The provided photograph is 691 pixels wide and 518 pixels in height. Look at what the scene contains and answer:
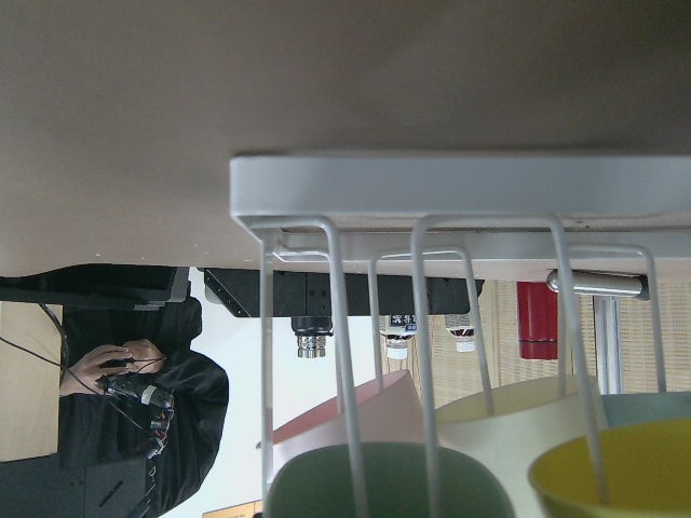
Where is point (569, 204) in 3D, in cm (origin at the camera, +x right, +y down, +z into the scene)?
(5.4, -1.4, 12.2)

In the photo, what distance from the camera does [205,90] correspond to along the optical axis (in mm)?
87

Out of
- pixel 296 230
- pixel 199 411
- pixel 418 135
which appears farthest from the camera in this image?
pixel 199 411

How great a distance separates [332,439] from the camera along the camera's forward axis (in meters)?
0.193

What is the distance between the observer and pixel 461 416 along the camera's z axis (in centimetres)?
23.7

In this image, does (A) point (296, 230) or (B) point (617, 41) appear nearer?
(B) point (617, 41)

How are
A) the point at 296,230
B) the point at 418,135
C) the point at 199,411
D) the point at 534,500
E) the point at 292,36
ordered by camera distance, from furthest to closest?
the point at 199,411
the point at 296,230
the point at 534,500
the point at 418,135
the point at 292,36

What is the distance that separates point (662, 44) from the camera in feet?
0.240

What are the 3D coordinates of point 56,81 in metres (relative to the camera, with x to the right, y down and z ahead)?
(-0.048, -0.030, 0.083)

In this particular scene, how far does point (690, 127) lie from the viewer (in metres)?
0.107

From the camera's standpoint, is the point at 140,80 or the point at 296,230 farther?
the point at 296,230

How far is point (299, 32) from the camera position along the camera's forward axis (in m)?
0.069

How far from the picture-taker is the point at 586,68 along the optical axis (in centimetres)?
8.1

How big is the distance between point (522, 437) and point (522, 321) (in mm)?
649

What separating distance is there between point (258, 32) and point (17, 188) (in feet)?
0.404

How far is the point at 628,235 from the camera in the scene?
25.1 cm

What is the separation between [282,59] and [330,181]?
0.045m

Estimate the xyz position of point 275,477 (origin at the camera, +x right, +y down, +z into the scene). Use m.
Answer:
(-0.021, 0.064, 0.150)

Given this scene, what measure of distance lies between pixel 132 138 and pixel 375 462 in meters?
0.109

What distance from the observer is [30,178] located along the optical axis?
0.143 m

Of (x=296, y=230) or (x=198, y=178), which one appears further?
(x=296, y=230)

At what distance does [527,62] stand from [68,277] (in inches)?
17.16

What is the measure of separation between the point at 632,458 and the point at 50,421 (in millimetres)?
971
